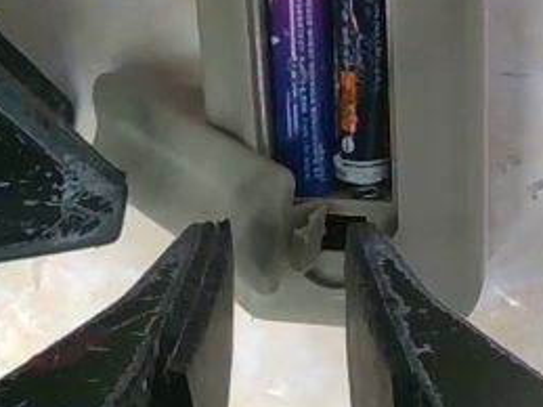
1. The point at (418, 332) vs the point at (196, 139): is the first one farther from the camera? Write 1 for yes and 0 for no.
0
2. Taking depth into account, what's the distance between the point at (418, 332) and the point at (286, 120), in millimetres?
I get 64 millimetres.
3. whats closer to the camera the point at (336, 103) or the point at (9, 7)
The point at (336, 103) is closer to the camera.
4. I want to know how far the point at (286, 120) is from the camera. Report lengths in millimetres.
153 millimetres, roughly.
